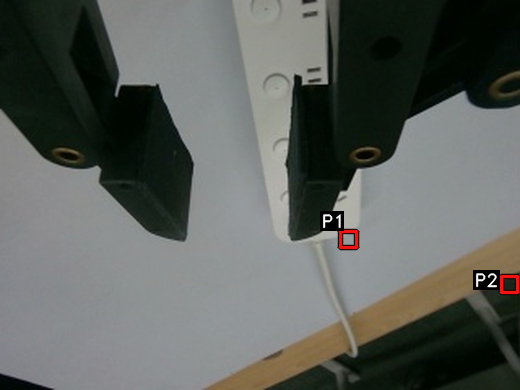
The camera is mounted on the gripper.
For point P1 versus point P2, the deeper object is point P2.
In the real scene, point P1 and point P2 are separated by 1627 millimeters, point to point.
